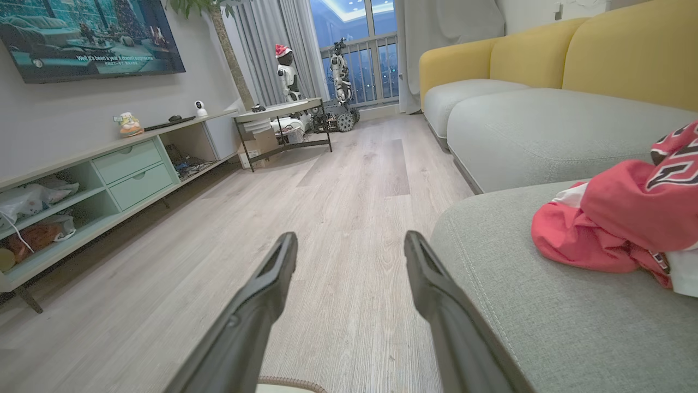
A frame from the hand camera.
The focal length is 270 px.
farther object (the spot at (x=279, y=330) | the spot at (x=265, y=133)): The spot at (x=265, y=133)
camera-to-spot at (x=257, y=176) distance: 2169 millimeters
camera range to the spot at (x=632, y=34): 928 millimeters
viewer distance to the spot at (x=535, y=308): 264 millimeters
